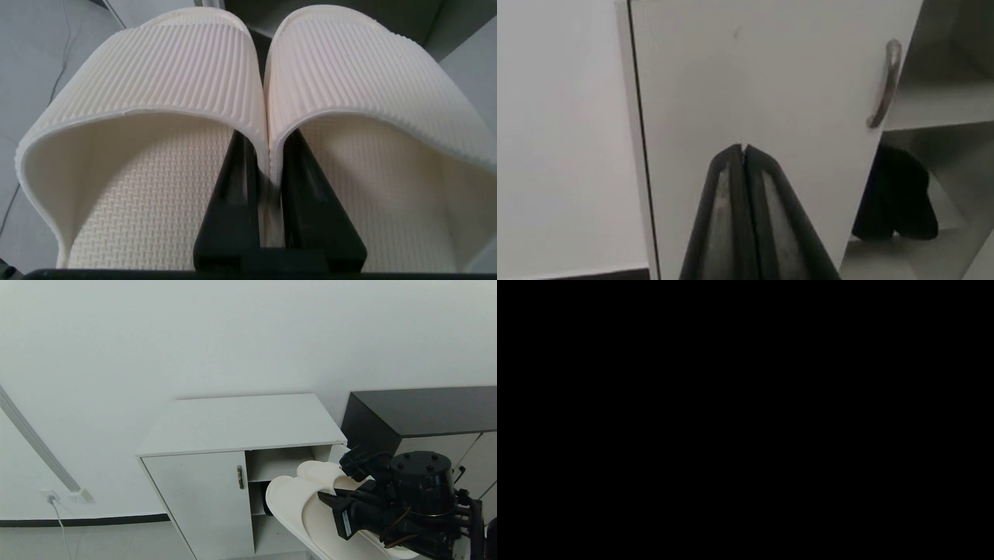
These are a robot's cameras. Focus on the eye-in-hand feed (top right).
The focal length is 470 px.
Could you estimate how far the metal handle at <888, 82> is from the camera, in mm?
469 mm

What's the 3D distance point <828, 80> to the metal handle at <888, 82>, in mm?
60 mm

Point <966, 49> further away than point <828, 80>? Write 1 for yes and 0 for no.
1

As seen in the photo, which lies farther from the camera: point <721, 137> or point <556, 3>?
point <556, 3>

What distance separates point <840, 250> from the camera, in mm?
648 mm

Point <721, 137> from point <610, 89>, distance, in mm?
347 mm

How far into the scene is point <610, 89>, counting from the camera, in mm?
741 mm

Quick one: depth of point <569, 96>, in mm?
732 mm

